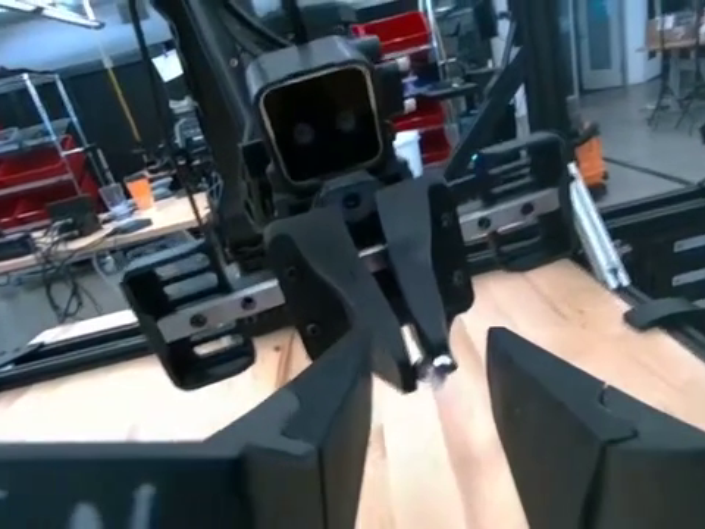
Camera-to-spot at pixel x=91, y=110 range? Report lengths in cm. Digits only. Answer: 397.8
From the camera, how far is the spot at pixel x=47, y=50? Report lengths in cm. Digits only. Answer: 398.1
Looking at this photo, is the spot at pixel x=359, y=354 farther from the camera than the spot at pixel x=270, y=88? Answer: no
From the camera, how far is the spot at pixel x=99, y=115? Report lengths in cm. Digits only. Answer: 398.2
